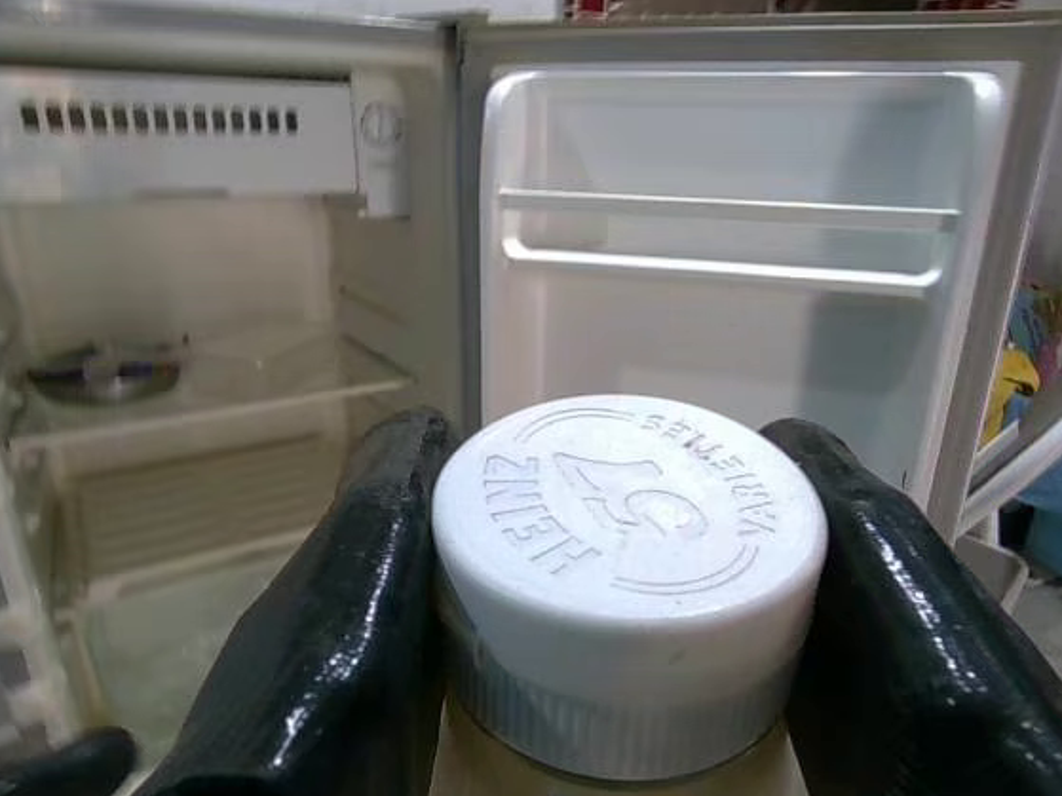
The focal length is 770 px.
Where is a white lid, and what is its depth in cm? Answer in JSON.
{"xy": [633, 544], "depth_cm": 6.6}
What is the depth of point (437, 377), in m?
0.759
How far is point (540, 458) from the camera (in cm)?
7.7
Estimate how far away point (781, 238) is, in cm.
53.3
